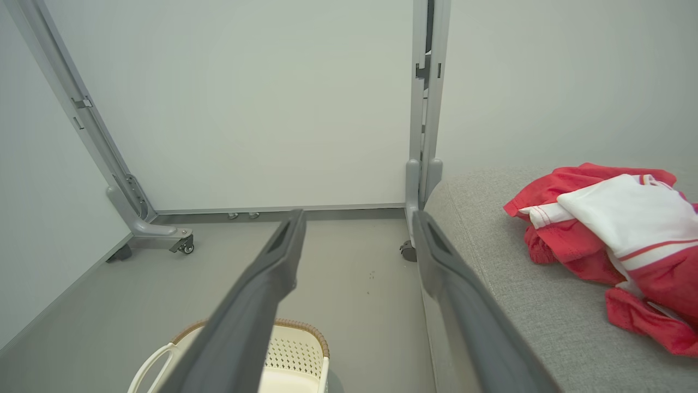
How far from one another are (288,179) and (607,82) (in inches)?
36.53

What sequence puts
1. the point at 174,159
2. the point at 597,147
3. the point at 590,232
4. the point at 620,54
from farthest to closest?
the point at 174,159 → the point at 597,147 → the point at 620,54 → the point at 590,232

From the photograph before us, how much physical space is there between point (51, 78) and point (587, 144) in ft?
4.82

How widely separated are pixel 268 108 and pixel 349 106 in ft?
0.77

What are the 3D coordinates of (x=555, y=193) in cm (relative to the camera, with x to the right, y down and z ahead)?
(23.9, -0.3, 30.3)

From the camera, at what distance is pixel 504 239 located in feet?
1.13

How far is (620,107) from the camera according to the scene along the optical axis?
688 mm

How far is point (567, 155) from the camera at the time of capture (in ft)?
2.53

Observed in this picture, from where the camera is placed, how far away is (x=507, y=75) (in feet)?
2.21

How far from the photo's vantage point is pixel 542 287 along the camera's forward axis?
276 millimetres

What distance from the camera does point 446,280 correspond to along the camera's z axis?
7.9 centimetres

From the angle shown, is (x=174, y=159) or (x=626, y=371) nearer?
(x=626, y=371)

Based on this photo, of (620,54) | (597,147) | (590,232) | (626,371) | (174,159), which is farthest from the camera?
(174,159)

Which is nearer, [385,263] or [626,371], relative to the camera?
[626,371]

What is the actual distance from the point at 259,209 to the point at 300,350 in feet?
1.87

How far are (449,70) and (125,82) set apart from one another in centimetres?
90.9

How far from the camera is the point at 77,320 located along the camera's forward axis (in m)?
0.71

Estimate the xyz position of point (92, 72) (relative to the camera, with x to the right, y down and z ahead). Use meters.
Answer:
(-0.744, -0.358, 0.742)

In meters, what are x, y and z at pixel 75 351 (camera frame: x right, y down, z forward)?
(-0.689, 0.393, 0.635)

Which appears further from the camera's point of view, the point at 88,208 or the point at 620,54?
the point at 88,208

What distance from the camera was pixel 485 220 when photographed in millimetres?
387

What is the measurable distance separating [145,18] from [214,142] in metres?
0.35

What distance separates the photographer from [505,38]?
2.072ft
